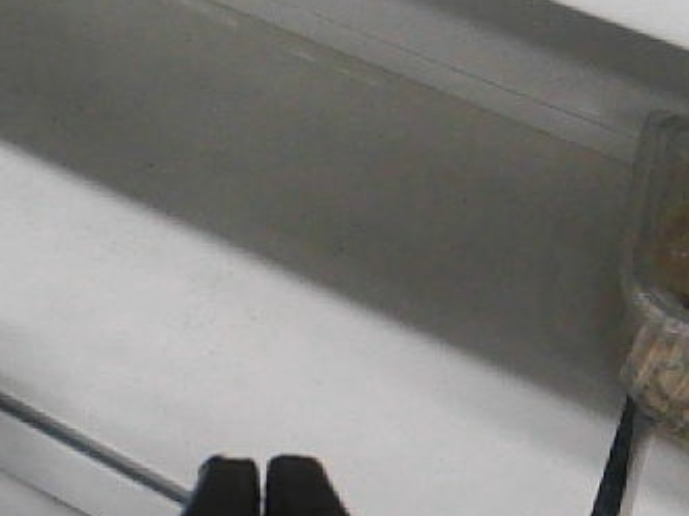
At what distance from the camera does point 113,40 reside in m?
0.65

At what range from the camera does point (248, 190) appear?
1.858 feet

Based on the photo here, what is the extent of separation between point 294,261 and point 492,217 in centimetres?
12.3

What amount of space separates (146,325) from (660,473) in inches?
9.57

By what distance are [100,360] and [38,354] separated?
0.093 feet

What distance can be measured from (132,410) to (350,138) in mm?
239

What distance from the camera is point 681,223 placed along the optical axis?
1.547ft

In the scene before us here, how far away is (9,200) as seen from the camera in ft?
1.73

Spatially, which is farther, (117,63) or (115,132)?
(117,63)

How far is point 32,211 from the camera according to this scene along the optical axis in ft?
1.72

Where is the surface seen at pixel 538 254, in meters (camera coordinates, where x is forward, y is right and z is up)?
(0.568, 0.104, 0.001)

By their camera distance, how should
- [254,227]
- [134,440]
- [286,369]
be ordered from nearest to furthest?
[134,440] < [286,369] < [254,227]

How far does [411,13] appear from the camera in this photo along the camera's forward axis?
25.30 inches

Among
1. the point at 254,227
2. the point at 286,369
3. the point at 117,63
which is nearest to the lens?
the point at 286,369

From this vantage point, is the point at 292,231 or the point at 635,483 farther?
the point at 292,231

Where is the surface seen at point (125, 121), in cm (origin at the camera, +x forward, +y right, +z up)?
(59.1, -12.7, 7.9)

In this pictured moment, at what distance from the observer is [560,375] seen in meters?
0.51

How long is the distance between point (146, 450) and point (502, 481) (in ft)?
0.51

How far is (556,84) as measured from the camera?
633 mm

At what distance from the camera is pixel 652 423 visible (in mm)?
487

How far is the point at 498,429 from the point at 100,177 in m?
0.25

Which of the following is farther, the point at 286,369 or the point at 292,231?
the point at 292,231

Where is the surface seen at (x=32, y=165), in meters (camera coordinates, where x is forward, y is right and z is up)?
(0.550, -0.169, 0.050)
